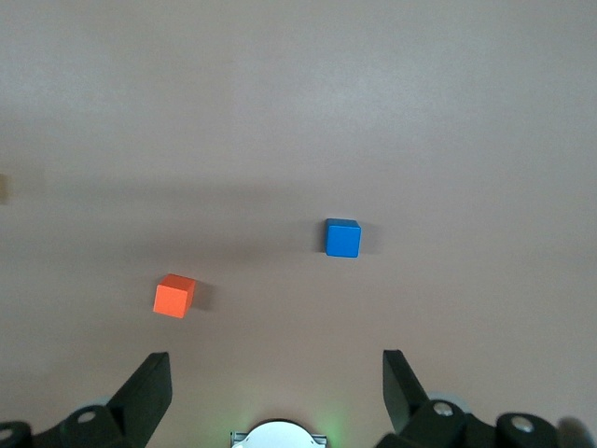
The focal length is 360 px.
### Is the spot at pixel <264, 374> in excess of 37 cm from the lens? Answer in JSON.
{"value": true}

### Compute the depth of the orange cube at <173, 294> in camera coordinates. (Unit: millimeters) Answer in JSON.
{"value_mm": 574}

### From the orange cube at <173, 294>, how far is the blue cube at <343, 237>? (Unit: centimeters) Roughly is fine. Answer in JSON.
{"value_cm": 29}

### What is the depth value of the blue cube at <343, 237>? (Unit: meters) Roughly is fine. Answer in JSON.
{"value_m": 0.55}

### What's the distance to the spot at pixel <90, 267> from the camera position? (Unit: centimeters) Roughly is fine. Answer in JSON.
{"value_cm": 61}

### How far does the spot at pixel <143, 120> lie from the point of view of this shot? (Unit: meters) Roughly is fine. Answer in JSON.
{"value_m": 0.56}

